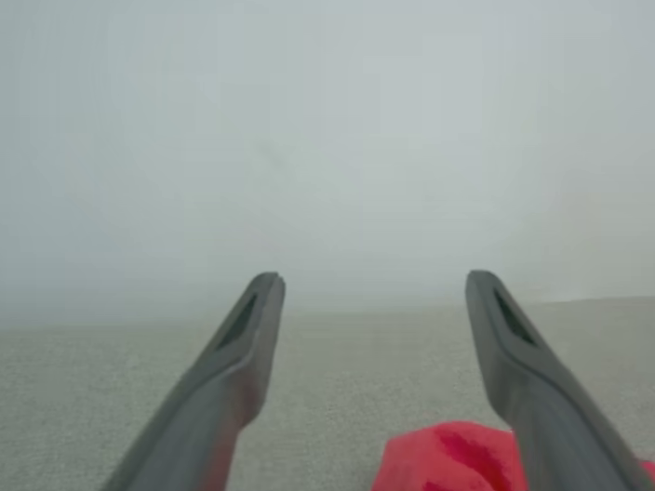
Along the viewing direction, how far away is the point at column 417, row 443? roughly 0.19 m
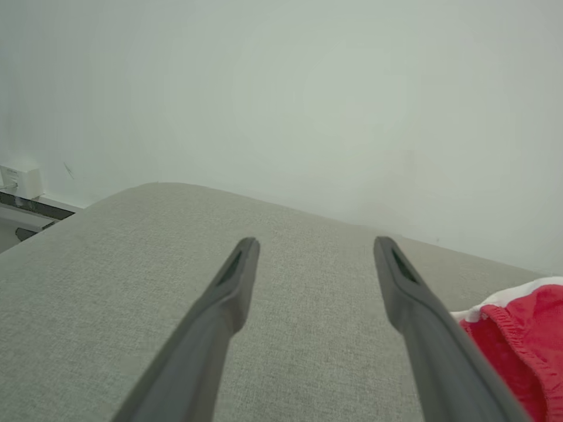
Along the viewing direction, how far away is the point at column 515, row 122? roughly 0.55 m
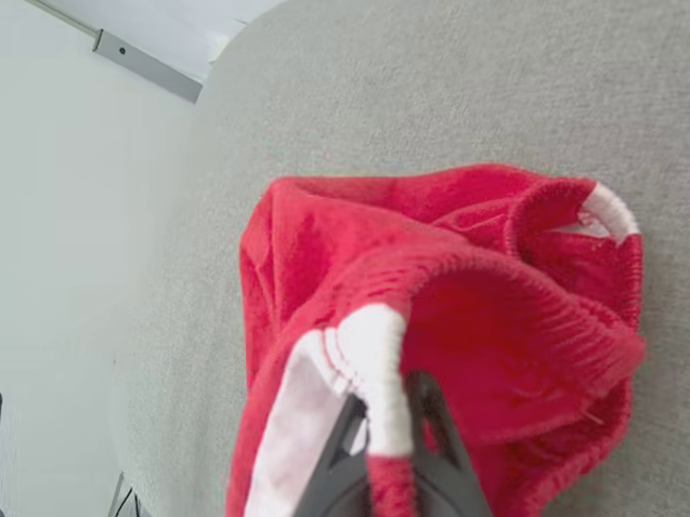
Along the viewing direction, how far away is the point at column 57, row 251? roughly 0.97 m
